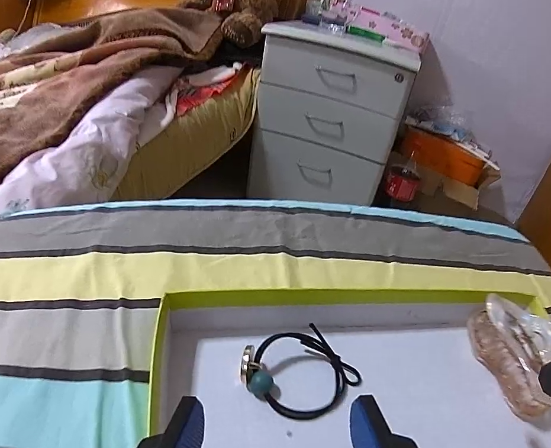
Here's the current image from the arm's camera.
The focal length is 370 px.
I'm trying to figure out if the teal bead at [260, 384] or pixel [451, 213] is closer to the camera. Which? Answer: the teal bead at [260, 384]
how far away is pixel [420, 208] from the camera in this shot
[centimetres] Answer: approx. 114.5 cm
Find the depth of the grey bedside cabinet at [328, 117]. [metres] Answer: approx. 0.940 m
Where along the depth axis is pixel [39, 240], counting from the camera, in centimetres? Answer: approx. 25.0 cm
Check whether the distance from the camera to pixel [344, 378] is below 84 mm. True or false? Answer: false
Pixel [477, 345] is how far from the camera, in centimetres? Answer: approx. 21.6 cm
